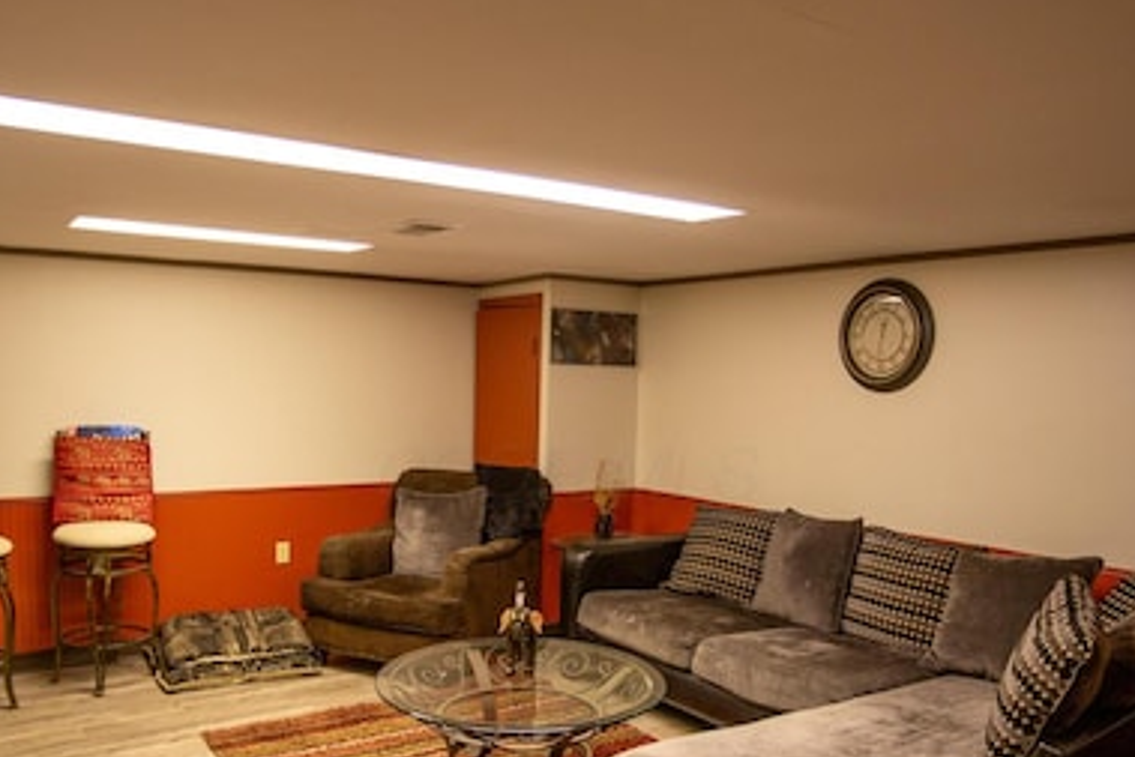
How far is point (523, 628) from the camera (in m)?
3.504
